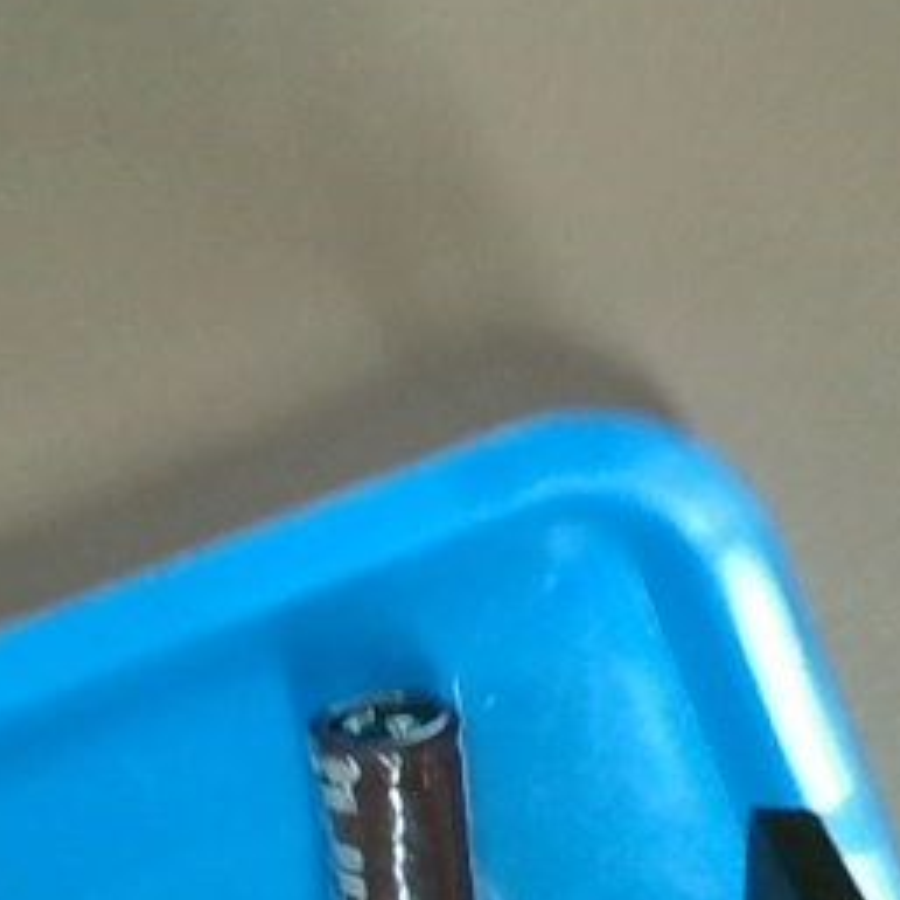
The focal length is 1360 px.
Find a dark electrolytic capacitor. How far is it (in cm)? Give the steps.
Pixel: (397, 884)
Edge pixels: (335, 882), (470, 867)
Size in the image = √((470 - 335)² + (882 - 867)²) = 136 px
Real size ≈ 2.5 cm
Depth = focal length × real size / size in the image = 1360 × 2.5 / 136 = 25.0 cm
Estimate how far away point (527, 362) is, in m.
0.265
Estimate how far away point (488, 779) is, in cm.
27.0
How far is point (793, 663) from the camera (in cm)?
23.6
